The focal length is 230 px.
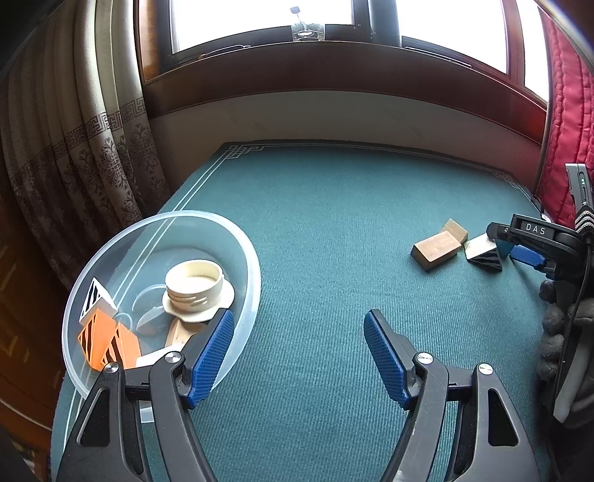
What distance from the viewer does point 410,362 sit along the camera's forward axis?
70mm

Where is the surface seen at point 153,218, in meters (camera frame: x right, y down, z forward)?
(-0.176, -0.038, 0.238)

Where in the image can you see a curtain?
(74, 148)

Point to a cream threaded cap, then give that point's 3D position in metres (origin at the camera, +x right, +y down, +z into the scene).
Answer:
(195, 283), at (-0.085, 0.028, 0.177)

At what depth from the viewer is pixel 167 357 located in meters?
0.07

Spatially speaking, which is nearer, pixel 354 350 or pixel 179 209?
pixel 354 350

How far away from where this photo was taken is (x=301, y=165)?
37.8cm

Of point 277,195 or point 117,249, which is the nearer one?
point 117,249

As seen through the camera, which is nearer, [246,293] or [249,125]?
[246,293]

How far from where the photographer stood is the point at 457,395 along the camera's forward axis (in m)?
0.06

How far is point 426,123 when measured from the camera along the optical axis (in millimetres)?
388

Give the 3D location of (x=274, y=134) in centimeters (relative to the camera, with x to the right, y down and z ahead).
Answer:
(-5.2, -26.4, 47.1)

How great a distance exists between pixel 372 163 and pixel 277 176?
6.84 inches

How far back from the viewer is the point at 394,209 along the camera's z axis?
280 mm

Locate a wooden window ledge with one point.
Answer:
(334, 74)

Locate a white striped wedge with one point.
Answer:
(97, 296)

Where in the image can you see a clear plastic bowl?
[237,237]

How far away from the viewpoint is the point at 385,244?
9.31 inches

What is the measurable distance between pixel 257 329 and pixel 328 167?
0.30 meters

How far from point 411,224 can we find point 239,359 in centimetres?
24.1

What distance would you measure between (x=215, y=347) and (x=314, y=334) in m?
0.10

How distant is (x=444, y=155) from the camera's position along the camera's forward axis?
16.42 inches
